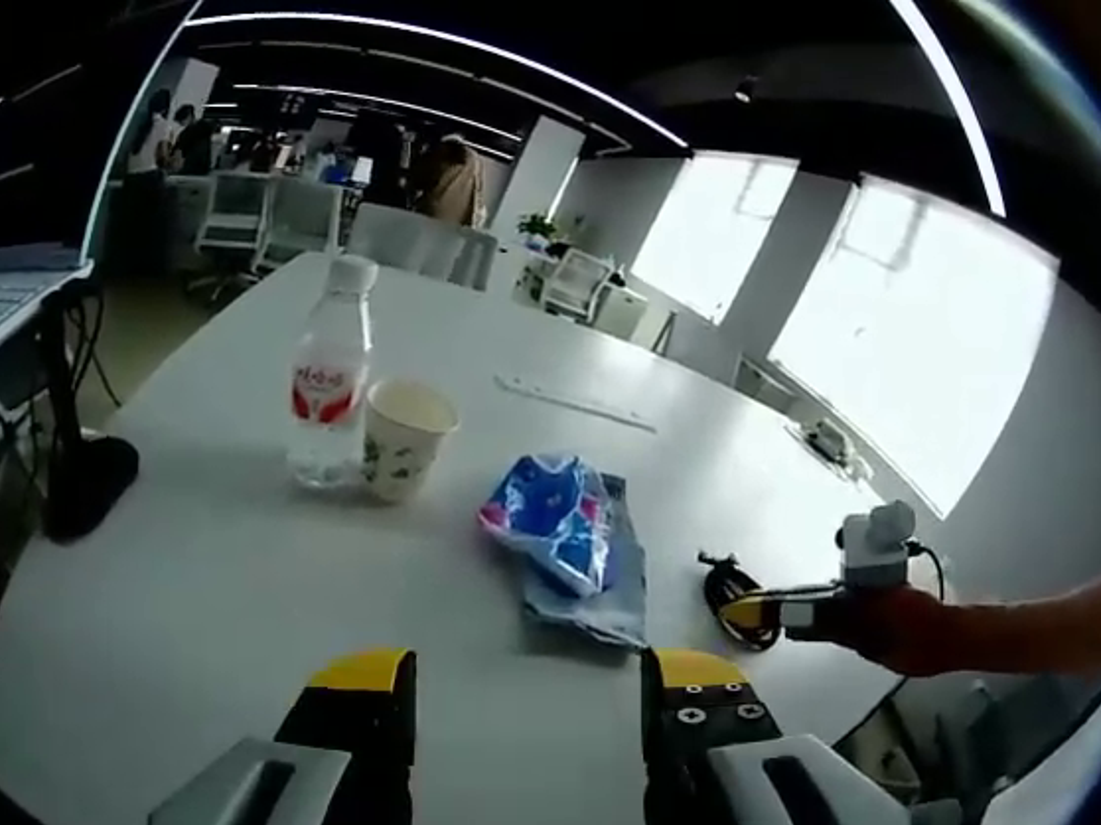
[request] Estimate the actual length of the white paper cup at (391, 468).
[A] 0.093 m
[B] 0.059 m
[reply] A
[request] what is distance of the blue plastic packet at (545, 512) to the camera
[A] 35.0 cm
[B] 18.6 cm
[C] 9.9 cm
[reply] A
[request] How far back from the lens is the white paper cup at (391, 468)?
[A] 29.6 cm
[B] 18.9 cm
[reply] A
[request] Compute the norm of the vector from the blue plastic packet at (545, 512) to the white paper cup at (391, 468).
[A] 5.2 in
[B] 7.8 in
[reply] A
